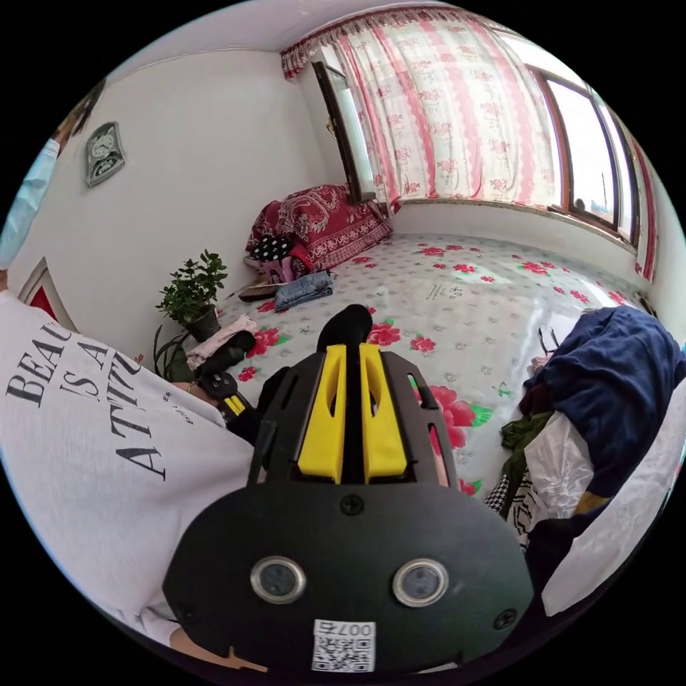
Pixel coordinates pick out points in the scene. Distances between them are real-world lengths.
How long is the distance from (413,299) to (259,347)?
747mm

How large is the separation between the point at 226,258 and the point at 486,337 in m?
1.769

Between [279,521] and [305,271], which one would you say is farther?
[305,271]

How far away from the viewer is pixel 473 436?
0.382 metres

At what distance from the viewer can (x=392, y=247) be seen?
1580 mm

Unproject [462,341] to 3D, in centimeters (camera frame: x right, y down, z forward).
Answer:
(42.0, -2.1, 61.9)

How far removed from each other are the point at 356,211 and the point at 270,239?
0.797 meters

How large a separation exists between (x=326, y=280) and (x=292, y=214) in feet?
2.069

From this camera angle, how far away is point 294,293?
1.126 metres

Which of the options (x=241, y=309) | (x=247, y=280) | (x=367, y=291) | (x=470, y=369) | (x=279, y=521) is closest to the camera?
(x=279, y=521)

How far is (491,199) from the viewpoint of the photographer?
3.580 ft

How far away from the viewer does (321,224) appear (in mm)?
1327

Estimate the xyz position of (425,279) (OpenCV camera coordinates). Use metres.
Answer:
(0.474, -0.382, 1.028)

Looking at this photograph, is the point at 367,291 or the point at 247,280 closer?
the point at 367,291

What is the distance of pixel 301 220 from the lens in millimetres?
1240

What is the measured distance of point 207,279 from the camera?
92.4 cm

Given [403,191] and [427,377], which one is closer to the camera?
[427,377]

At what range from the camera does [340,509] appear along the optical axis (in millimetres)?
43

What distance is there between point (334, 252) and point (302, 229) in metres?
0.320

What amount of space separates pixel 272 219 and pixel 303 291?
84.2 centimetres

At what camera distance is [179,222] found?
986 mm

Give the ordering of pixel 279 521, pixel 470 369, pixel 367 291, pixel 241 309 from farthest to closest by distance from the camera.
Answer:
pixel 241 309
pixel 367 291
pixel 470 369
pixel 279 521

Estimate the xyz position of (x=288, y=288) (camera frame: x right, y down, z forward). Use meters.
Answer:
(-0.325, -0.362, 1.178)
